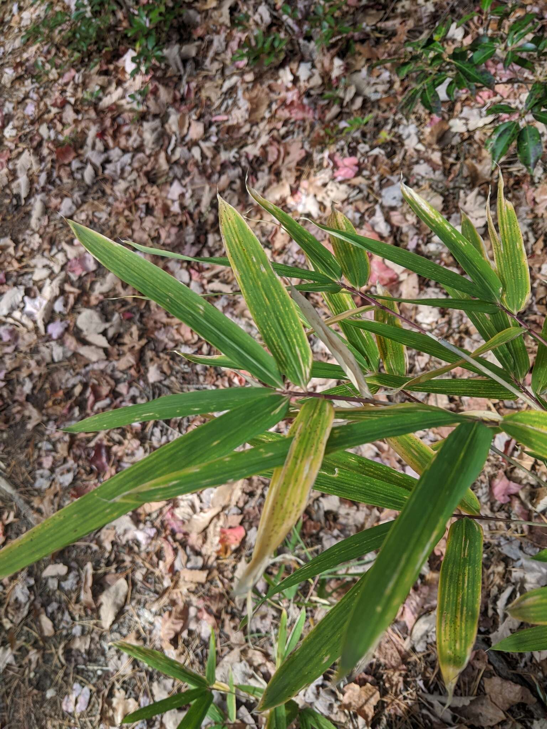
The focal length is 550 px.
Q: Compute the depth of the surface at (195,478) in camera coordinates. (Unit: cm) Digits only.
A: 32.6
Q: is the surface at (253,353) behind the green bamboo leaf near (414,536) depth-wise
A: yep
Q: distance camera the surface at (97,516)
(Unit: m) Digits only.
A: 0.325
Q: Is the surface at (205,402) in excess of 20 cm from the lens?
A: yep
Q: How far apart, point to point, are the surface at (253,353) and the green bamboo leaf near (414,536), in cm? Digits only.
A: 18.3
